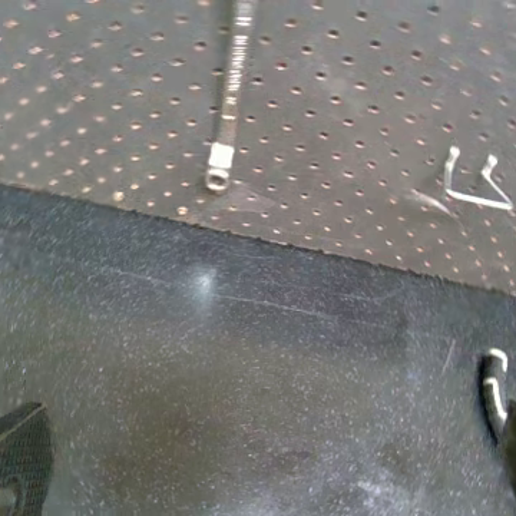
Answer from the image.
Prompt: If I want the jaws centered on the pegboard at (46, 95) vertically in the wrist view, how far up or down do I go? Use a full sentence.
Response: In the gripper's frame, the pegboard at (46, 95) sits relative to its pointing line, up or down, at 3 cm up.

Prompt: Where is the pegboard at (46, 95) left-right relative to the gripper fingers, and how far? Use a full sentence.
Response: I need to move sideways to line up with the pegboard at (46, 95), and the move is 17 cm to the left.

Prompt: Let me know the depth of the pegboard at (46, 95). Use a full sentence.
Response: The distance from the camera to the pegboard at (46, 95) is 32 cm.

